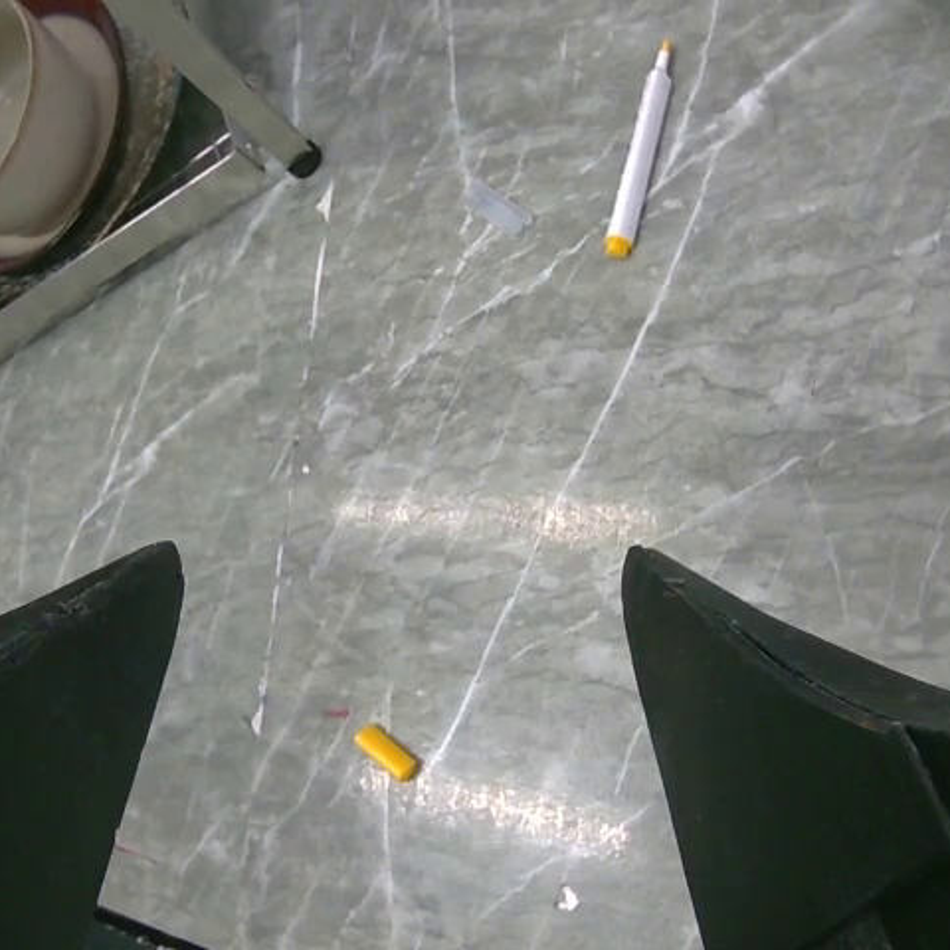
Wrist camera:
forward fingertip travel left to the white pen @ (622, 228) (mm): 242
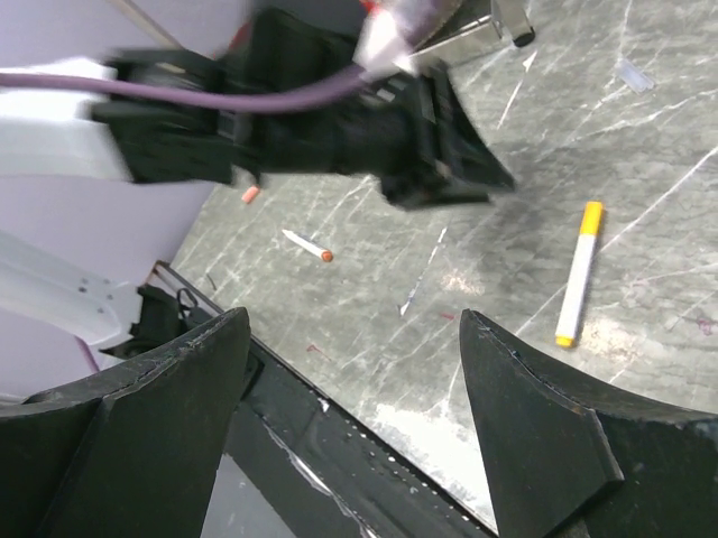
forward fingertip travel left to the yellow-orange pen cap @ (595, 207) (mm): 186
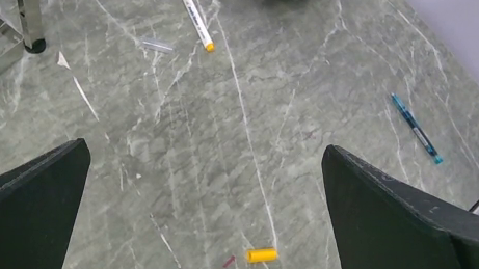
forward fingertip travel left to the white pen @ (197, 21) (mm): 362
